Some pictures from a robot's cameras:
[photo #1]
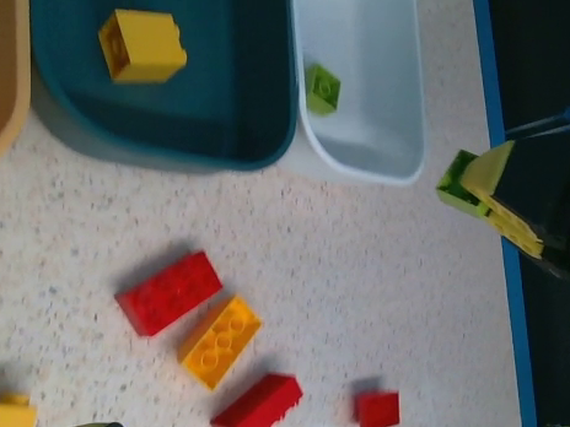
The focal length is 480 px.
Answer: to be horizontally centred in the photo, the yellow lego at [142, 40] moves right.
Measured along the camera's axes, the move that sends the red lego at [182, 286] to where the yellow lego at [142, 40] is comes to 1.9 cm to the left, 15.4 cm up and 2.2 cm back.
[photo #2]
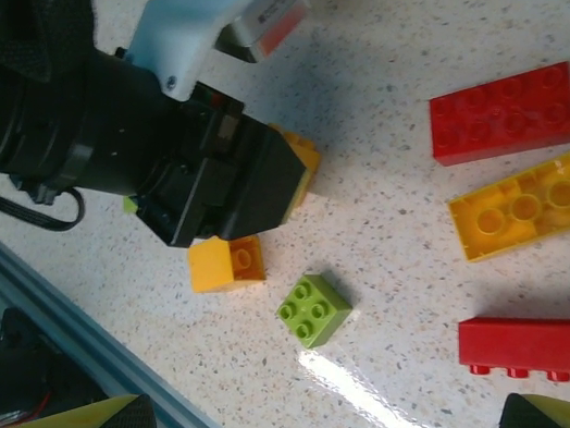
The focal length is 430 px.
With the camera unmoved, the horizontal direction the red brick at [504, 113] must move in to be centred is left.
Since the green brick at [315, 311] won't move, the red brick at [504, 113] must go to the left in the image to meet it.
